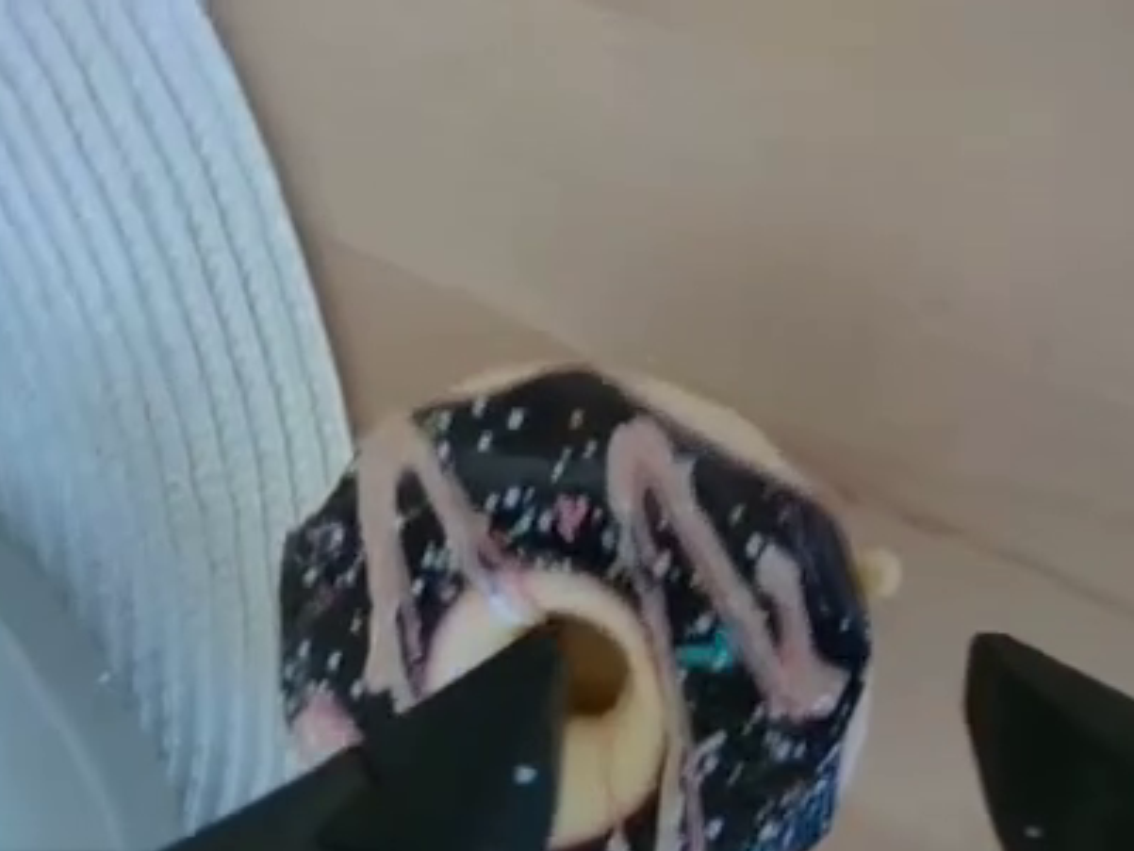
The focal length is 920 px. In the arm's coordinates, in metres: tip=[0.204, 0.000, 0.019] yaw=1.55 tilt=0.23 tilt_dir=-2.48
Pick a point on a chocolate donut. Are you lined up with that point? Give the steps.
Chocolate donut: pixel (640, 606)
Where the gripper would land: (783, 667)
Offset right in the image ≈ -0.014 m
Offset up in the image ≈ 0.010 m
Image right, in the arm's axes = (cos(yaw), sin(yaw)) = (cos(1.55), sin(1.55)) = (0.021, 1.000)
Image up, in the arm's axes = (-sin(yaw), cos(yaw)) = (-1.000, 0.021)
Move = offset right * image right + offset up * image up = -0.014 * (0.021, 1.000) + 0.010 * (-1.000, 0.021) = (-0.010, -0.014) m
Goal = tip + move = (0.204, 0.000) + (-0.010, -0.014) = (0.194, -0.014) m
Distance to move = sqrt((-0.010)^2 + (-0.014)^2) = 0.017 m
Lined up (within 0.02 m)? 0.017 < 0.02, so yes
